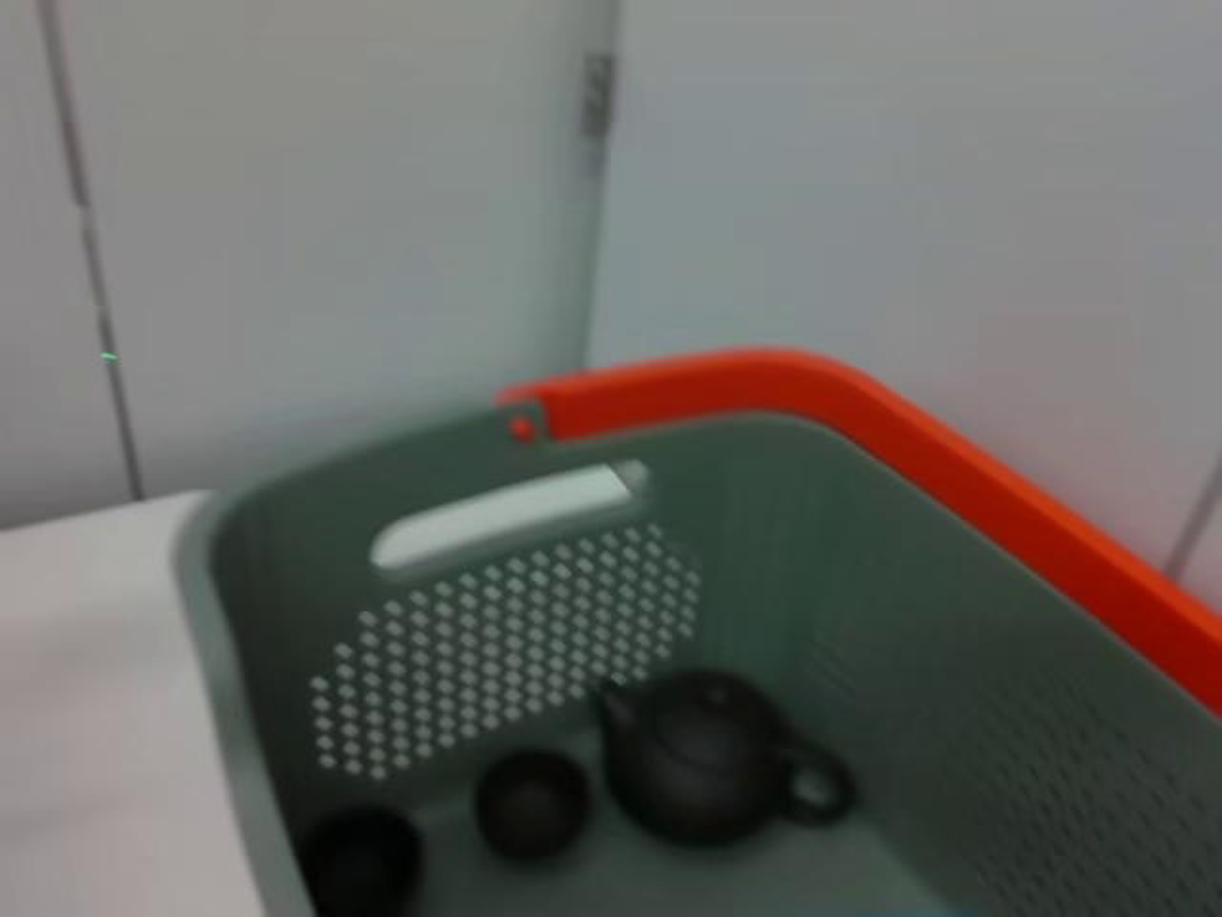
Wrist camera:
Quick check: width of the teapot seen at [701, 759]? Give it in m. 0.084
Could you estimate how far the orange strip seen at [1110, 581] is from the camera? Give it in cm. 35.7
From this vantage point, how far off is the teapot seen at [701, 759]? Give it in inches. 18.1
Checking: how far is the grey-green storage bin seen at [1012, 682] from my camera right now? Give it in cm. 39.2
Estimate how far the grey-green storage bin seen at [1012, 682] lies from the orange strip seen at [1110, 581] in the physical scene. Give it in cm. 5.5
